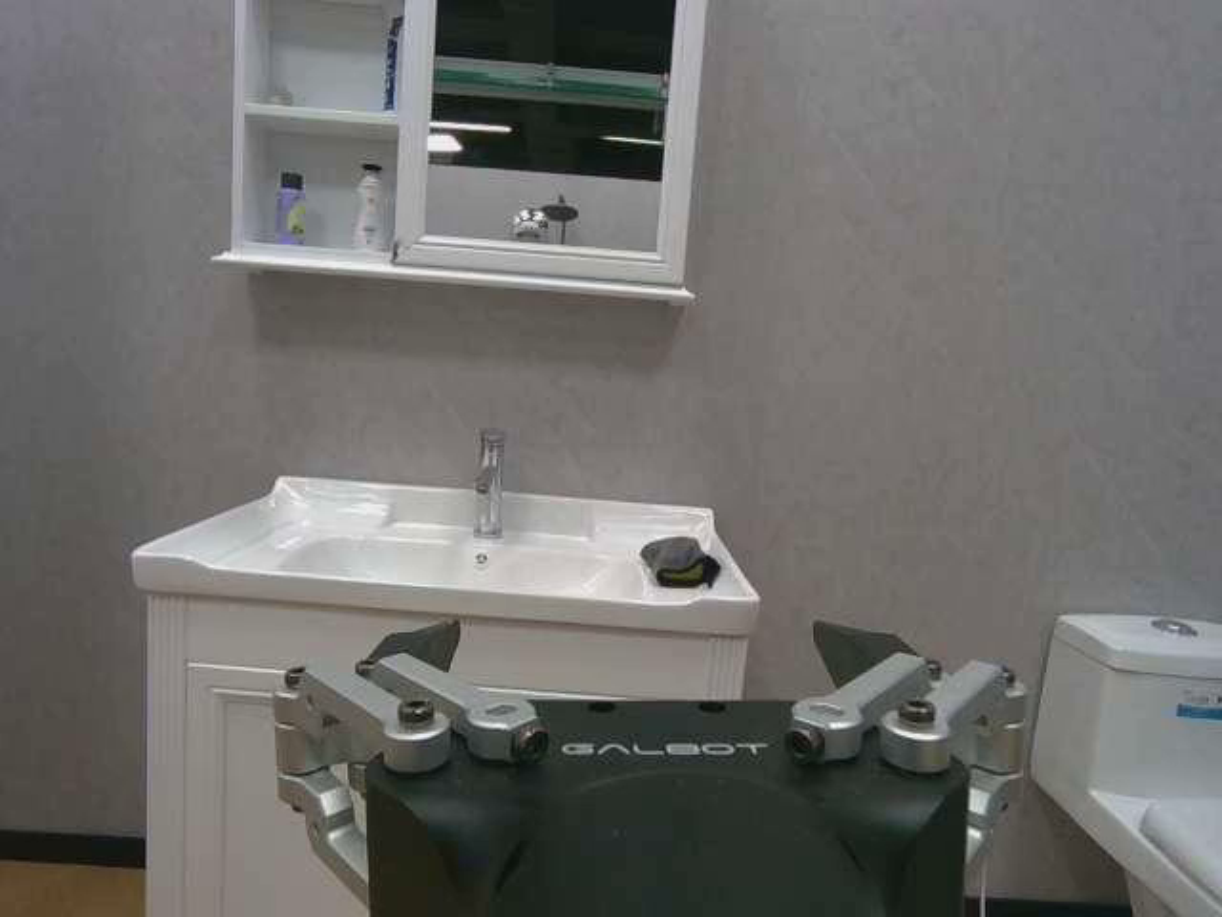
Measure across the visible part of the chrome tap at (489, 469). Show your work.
Actual size ≈ 19.5 cm
Edges: (486, 538), (491, 429)
Size in pixels = √((491 - 486)² + (538 - 429)²) = 109 px
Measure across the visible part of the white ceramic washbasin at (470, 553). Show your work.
Actual size ≈ 78.8 cm
Edges: (180, 531), (741, 574)
Size in pixels = √((741 - 180)² + (574 - 531)²) = 563 px
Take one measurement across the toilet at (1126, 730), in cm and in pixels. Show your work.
Actual size ≈ 44.3 cm
Edges: (1126, 616), (1126, 877)
Size in pixels = 877 - 616 = 261 px
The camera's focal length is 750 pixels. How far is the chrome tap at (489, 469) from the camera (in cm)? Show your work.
Distance = focal length · actual size / size in pixels = 750 · 19.5 / 109 = 134.2 cm
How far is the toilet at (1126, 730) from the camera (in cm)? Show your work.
Distance = focal length · actual size / size in pixels = 750 · 44.3 / 261 = 127.3 cm
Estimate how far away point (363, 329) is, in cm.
135.4
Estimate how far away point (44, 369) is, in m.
1.36
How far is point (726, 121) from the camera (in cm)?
131.1
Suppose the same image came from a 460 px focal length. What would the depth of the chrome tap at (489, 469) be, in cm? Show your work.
Distance = focal length · actual size / size in pixels = 460 · 19.5 / 109 = 82.3 cm
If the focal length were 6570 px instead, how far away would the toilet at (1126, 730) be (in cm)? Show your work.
Distance = focal length · actual size / size in pixels = 6570 · 44.3 / 261 = 1115.1 cm
